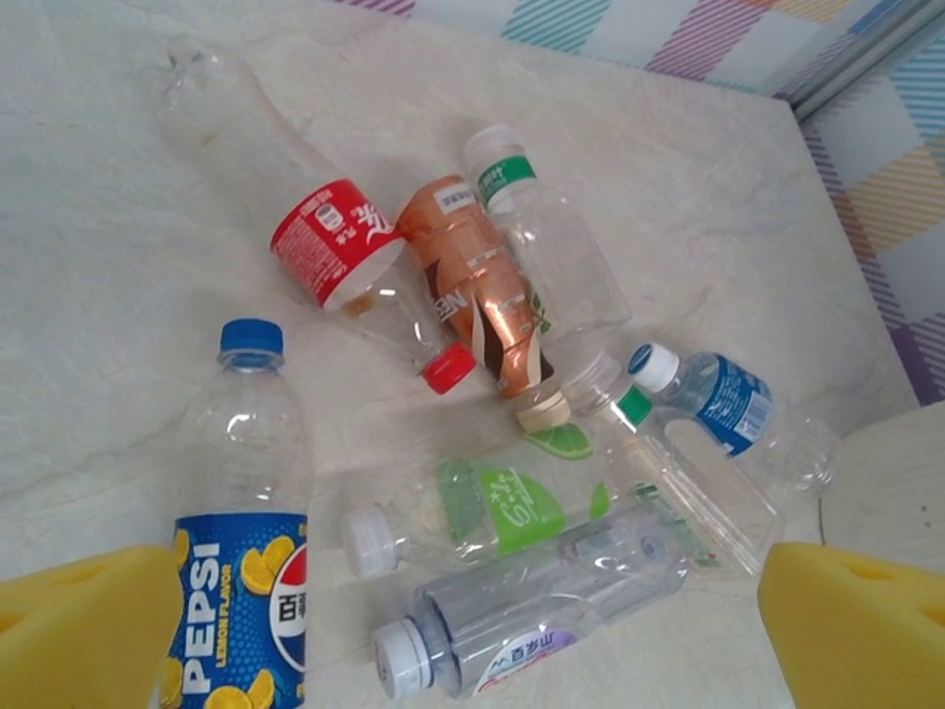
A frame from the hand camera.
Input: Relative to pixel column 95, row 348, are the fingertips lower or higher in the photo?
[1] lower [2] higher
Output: [1] lower
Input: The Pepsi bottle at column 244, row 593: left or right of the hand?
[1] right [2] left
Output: [2] left
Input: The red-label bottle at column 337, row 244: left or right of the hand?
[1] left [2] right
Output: [1] left
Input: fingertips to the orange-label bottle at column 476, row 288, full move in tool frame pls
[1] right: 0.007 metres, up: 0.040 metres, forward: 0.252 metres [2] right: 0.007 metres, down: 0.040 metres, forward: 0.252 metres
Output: [2] right: 0.007 metres, down: 0.040 metres, forward: 0.252 metres
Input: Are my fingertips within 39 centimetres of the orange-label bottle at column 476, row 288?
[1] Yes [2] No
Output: [1] Yes
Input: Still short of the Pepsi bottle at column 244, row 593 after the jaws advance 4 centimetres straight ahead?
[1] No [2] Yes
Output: [2] Yes
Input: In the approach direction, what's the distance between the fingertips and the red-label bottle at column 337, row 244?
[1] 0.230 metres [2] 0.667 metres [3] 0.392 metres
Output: [1] 0.230 metres
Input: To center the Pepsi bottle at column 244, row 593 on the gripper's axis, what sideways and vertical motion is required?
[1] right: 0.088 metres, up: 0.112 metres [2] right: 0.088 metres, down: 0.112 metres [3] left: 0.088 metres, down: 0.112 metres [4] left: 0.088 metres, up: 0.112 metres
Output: [3] left: 0.088 metres, down: 0.112 metres
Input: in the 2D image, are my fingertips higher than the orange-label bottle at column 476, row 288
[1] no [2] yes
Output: [1] no
